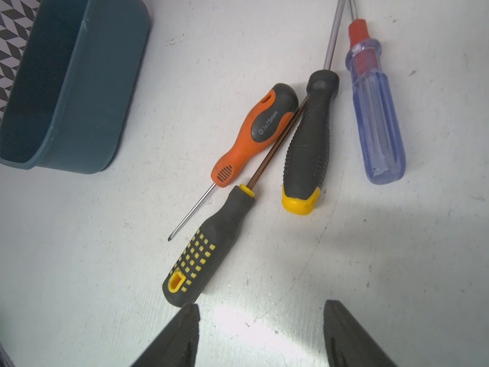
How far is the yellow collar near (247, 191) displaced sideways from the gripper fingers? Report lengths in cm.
0.4 cm to the left

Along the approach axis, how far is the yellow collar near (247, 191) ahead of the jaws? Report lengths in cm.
~7.1 cm

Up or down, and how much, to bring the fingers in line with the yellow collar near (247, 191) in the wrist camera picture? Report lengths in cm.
2.1 cm up

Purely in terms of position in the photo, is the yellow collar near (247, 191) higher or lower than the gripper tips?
higher

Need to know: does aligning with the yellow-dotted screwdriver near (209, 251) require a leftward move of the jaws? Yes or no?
yes

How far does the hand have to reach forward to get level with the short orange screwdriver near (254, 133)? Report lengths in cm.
~8.4 cm

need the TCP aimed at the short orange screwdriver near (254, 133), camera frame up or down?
up

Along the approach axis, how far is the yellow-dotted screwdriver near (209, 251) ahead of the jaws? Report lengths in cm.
~4.7 cm

